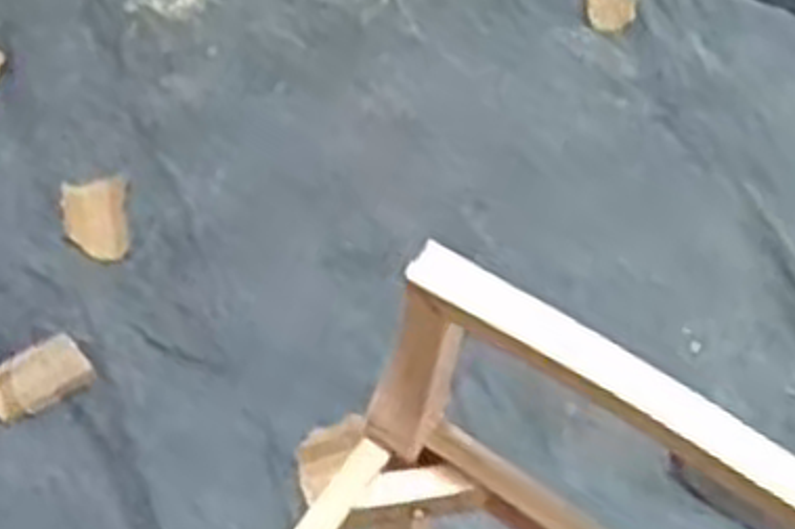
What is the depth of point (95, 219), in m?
1.62
